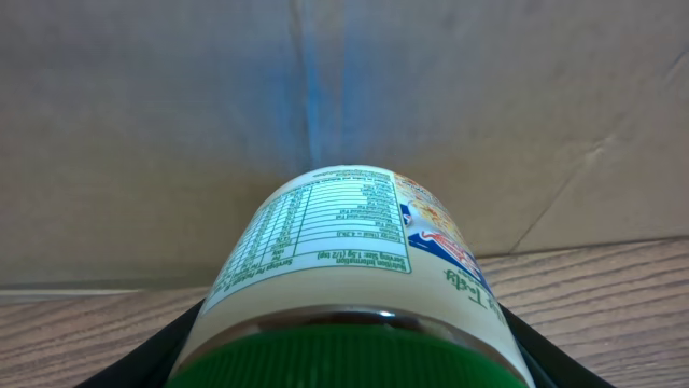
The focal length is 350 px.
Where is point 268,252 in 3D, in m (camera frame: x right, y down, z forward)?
(-0.016, 0.012, 0.072)

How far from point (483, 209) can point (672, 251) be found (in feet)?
0.60

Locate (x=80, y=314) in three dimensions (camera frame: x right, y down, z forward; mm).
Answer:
(-191, 86, 249)

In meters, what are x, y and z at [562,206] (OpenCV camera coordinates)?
(0.134, 0.007, 0.215)

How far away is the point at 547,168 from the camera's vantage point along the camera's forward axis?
0.18 m

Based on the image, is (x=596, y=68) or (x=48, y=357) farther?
(x=48, y=357)

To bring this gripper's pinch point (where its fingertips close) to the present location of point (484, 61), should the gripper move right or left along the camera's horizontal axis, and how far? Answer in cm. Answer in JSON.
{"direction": "right", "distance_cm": 5.3}

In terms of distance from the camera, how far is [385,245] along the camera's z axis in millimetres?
68

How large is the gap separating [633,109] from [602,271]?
0.16m

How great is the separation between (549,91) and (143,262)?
0.26m

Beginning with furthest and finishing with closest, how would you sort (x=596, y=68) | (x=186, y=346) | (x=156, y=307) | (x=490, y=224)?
1. (x=156, y=307)
2. (x=490, y=224)
3. (x=596, y=68)
4. (x=186, y=346)

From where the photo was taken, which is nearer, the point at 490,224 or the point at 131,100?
the point at 131,100

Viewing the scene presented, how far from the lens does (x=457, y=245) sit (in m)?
0.08

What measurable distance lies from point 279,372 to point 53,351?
0.28 m

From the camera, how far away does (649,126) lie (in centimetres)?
16.3

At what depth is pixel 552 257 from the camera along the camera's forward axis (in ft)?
0.88

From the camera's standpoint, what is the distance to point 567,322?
242 millimetres

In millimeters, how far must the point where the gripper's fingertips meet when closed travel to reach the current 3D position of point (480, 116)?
105

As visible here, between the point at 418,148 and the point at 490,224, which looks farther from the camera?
the point at 490,224

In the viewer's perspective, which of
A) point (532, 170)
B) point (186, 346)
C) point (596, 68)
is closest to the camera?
point (186, 346)

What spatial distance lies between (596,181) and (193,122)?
0.21m

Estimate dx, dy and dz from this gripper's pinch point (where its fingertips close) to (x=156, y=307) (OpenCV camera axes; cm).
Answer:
(-13.6, 4.8, 15.6)

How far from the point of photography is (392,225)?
7.4cm

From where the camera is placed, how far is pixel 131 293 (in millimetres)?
258

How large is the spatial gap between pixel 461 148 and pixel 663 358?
0.21m

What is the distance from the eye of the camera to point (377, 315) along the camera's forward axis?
0.05 m

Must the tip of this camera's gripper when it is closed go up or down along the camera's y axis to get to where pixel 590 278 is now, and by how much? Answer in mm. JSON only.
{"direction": "down", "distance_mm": 29}
